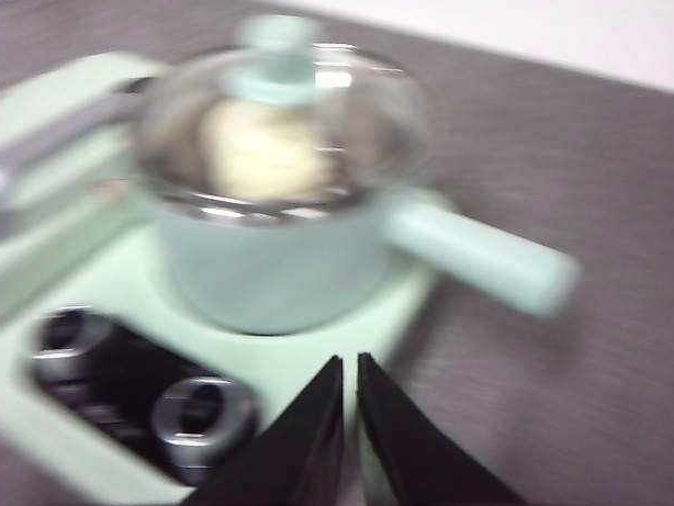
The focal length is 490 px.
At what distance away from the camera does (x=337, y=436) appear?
0.102 metres

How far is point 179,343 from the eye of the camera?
0.862 feet

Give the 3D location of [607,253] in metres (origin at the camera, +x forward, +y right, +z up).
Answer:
(0.395, 0.217, 0.000)

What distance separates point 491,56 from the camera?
647 millimetres

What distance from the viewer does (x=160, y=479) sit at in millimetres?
212

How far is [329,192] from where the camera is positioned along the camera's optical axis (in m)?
0.211

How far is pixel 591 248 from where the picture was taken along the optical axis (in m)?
0.398

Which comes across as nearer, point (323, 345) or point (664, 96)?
point (323, 345)

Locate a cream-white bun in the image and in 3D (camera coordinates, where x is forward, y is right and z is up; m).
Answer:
(262, 150), at (0.263, -0.039, 0.054)

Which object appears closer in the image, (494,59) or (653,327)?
(653,327)

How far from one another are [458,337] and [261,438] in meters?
0.271

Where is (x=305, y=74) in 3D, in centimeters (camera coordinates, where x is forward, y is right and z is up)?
(23.8, -1.5, 8.6)

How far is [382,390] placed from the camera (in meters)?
0.100

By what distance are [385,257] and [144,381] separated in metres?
0.136

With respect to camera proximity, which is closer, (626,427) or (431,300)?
(626,427)

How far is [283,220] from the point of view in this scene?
0.209 meters

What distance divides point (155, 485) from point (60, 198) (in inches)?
6.78

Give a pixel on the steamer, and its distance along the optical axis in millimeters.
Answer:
(274, 255), 222 millimeters

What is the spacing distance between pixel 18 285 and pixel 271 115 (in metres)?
0.162
